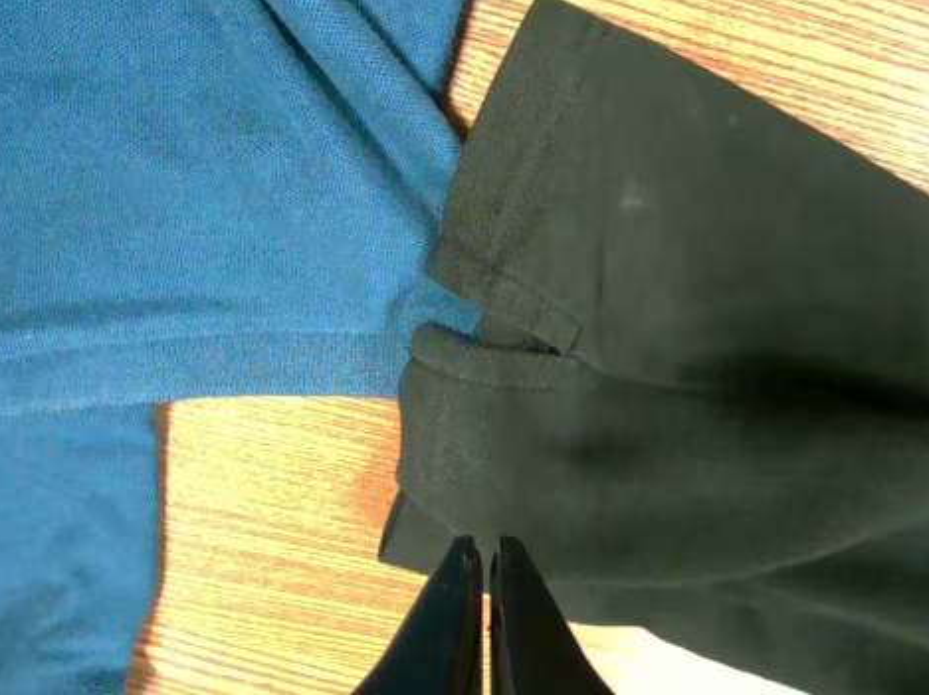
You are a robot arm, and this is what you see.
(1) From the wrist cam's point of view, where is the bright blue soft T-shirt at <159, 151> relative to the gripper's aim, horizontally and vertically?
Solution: left by 85 mm, then up by 43 mm
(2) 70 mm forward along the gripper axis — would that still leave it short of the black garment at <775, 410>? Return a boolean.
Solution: true
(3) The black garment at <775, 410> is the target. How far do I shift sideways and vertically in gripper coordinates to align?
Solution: right by 89 mm, then down by 36 mm
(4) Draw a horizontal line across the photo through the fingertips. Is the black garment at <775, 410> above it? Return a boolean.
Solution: true
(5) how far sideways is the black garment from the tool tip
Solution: right by 89 mm
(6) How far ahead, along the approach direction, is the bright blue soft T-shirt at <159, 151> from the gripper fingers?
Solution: around 98 mm
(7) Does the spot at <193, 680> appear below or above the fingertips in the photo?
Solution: below
